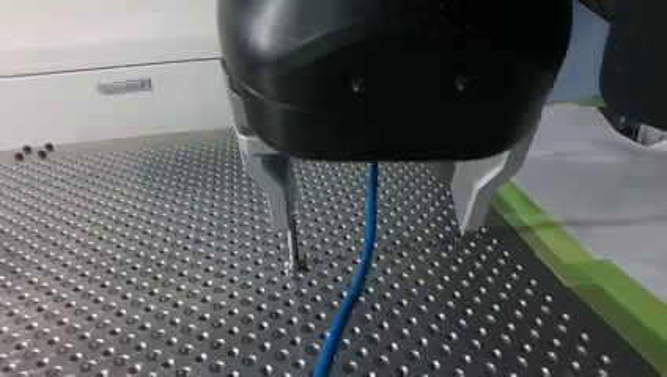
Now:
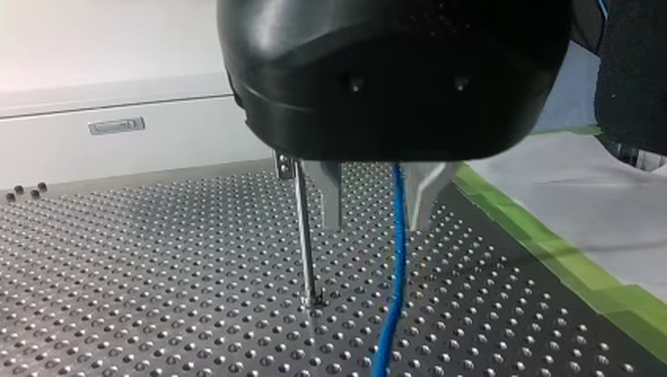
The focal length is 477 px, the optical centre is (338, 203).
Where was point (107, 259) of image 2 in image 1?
[107, 220]
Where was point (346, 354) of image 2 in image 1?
[322, 315]
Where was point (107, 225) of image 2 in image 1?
[109, 187]
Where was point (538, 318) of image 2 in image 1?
[507, 288]
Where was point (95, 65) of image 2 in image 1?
[103, 24]
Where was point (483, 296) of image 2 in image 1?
[458, 265]
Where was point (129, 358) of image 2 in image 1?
[121, 313]
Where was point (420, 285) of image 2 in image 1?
[400, 253]
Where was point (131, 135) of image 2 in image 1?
[138, 97]
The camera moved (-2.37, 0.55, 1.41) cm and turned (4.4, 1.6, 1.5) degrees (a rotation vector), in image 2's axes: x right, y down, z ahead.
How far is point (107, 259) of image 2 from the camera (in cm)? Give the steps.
In image 1: (107, 220)
Lens distortion: small
Corrected for the turn = (107, 220) rotated by (-4.4, -1.6, -1.5) degrees = (90, 264)
Shift in x = 90 - 107 = -17 px
Pixels from centre = 90 - 338 = -248 px
Depth = (focal length · move right - pixels from centre · move ahead) / shift = (477 · (-2.37) - (-248) · 1.41) / (-17) = (-1130.49 - (-349.68)) / (-17) = -780.81 / (-17) = 45.9 cm
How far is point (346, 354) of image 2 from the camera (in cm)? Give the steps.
In image 1: (322, 315)
Lens distortion: small
Corrected for the turn = (322, 315) rotated by (-4.4, -1.6, -1.5) degrees = (312, 355)
Shift in x = 312 - 346 = -34 px
Pixels from centre = 312 - 338 = -26 px
Depth = (focal length · move right - pixels from centre · move ahead) / shift = (477 · (-2.37) - (-26) · 1.41) / (-34) = (-1130.49 - (-36.66)) / (-34) = -1093.83 / (-34) = 32.2 cm
